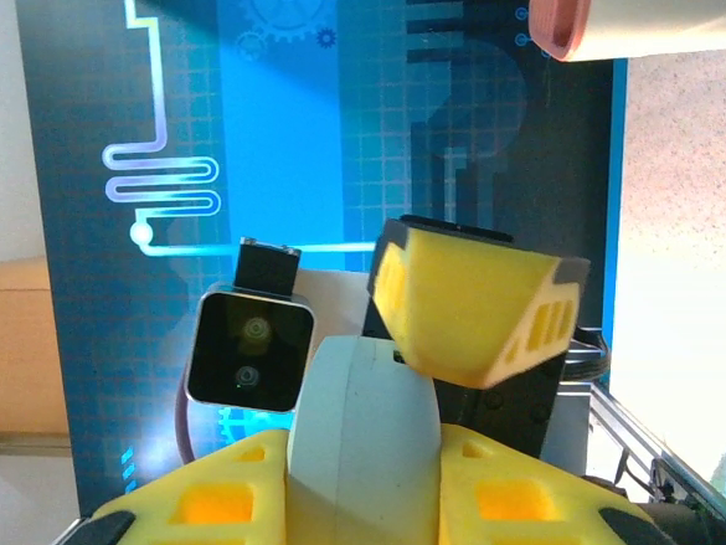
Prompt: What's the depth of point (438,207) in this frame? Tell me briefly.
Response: The distance between the lens and point (438,207) is 78 cm.

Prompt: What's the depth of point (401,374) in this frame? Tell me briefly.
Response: The distance between the lens and point (401,374) is 9 cm.

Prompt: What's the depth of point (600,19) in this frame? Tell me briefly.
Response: The distance between the lens and point (600,19) is 28 cm.

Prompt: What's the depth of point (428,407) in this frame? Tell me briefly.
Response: The distance between the lens and point (428,407) is 9 cm.

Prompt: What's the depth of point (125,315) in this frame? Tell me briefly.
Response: The distance between the lens and point (125,315) is 85 cm.

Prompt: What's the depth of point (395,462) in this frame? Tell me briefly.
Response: The distance between the lens and point (395,462) is 7 cm.

